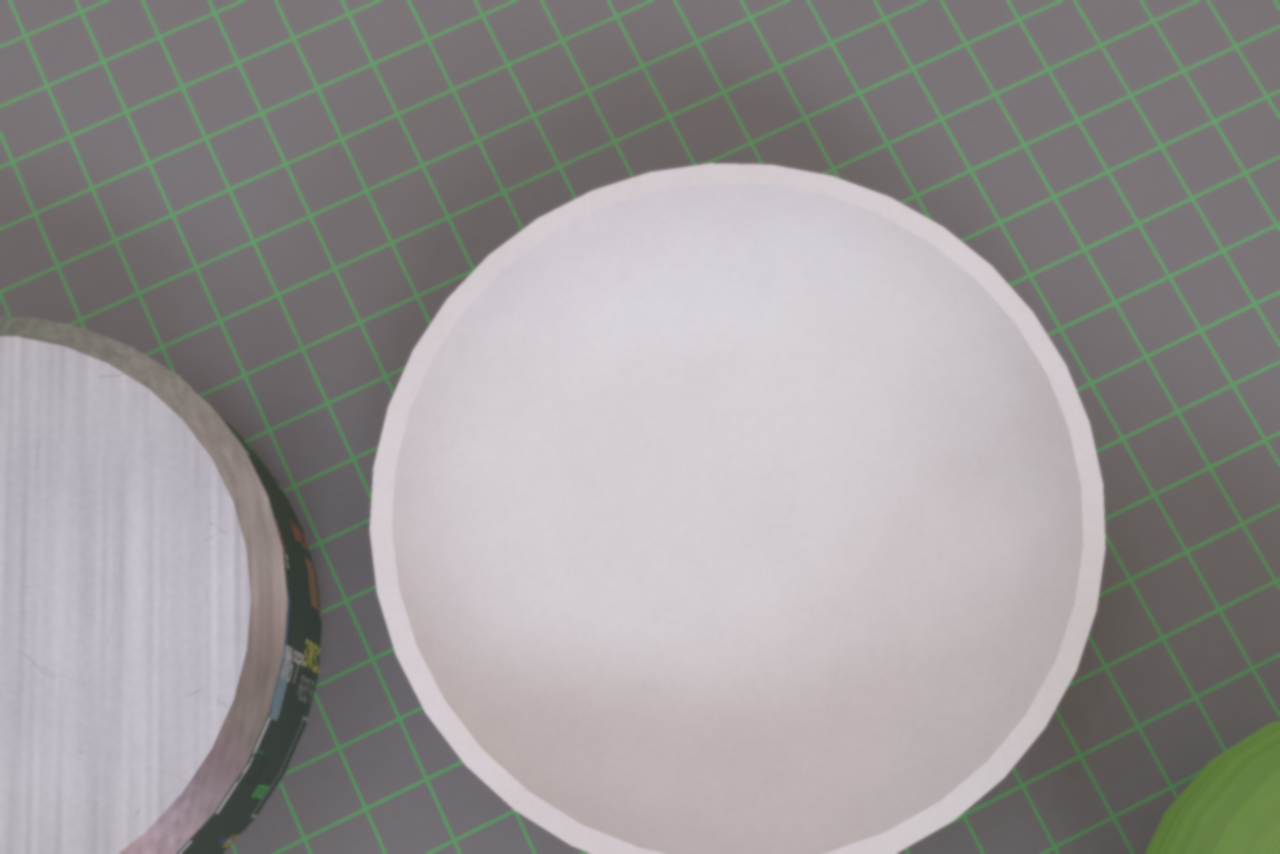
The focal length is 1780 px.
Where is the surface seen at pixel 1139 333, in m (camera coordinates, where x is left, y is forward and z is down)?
(-0.079, 0.280, -0.015)

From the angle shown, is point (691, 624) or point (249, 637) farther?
point (691, 624)

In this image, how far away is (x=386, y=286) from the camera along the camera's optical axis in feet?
0.93

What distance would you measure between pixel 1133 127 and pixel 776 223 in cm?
6.7

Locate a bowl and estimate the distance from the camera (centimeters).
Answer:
[737,519], 26.9 centimeters

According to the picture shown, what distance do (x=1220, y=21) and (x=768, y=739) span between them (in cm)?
14.0

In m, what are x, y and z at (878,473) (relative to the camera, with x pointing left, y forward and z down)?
(-0.036, 0.271, 0.007)

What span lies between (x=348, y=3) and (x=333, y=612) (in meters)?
0.10

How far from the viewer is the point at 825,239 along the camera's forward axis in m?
0.27

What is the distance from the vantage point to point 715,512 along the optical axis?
0.27m

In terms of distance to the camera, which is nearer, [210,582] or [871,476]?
[210,582]

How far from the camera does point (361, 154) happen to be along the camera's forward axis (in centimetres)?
28.8

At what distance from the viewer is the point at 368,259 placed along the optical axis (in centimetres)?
28.3

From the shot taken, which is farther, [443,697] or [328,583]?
[328,583]

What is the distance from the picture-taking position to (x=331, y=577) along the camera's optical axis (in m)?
0.27

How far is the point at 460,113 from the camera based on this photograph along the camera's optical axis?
0.29m

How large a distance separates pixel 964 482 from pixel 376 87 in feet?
0.37

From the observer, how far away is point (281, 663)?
0.779ft
